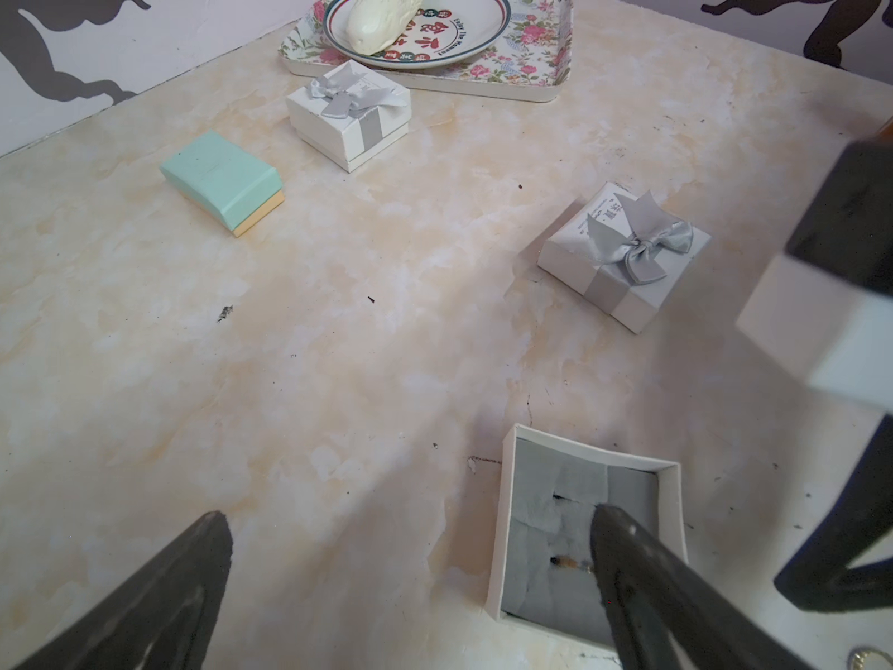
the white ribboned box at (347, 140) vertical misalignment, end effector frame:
up 72mm
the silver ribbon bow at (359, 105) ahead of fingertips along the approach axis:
276mm
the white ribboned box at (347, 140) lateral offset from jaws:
left 46mm
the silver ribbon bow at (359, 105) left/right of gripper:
left
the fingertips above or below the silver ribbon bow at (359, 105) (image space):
below
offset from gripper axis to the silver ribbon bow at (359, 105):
left 38mm; up 95mm
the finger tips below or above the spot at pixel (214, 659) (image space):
above
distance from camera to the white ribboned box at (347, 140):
295mm
